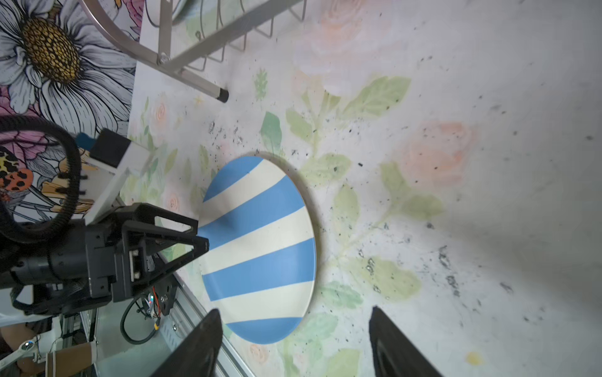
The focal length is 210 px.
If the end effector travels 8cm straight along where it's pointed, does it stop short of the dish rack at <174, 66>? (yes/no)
Yes.
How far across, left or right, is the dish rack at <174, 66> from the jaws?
Estimate: 0.12m to the left.
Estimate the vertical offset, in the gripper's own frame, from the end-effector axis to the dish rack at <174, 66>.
Go 0.10m up.
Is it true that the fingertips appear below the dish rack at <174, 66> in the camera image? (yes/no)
Yes.
